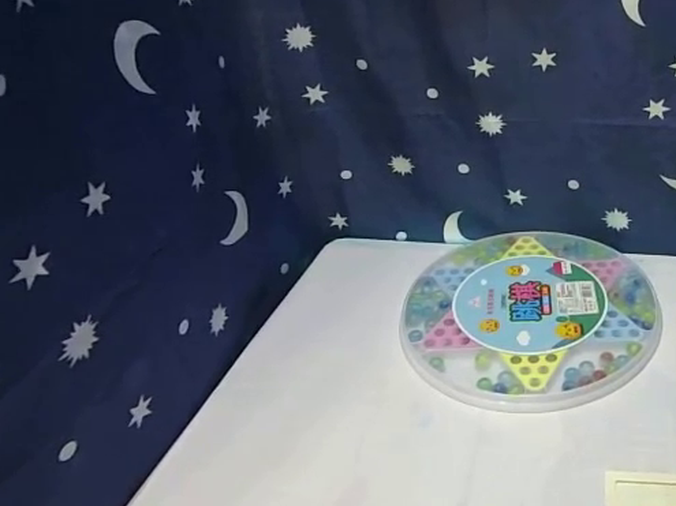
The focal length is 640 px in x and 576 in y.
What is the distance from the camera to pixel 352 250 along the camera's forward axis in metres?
0.880

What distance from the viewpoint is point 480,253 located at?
0.799 metres

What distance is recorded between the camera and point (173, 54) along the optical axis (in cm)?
60.9

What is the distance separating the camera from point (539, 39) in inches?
25.23

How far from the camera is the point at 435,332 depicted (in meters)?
0.694

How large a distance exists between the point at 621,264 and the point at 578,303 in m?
0.096

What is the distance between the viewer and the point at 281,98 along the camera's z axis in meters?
0.794

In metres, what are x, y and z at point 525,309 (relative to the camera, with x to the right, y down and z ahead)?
(0.198, 0.072, 0.683)

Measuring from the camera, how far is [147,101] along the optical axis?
1.912 ft

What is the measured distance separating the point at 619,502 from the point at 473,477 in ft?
0.397

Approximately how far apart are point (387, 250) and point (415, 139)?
0.170 m

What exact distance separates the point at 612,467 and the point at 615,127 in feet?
1.273

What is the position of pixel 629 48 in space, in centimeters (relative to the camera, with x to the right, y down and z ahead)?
(29.9, -23.8, 60.4)

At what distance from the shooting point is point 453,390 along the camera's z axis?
0.634m

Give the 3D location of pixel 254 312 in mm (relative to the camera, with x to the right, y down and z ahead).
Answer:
(-88, 71, 808)

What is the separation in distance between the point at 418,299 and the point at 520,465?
245 mm

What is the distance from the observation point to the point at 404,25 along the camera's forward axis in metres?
0.688
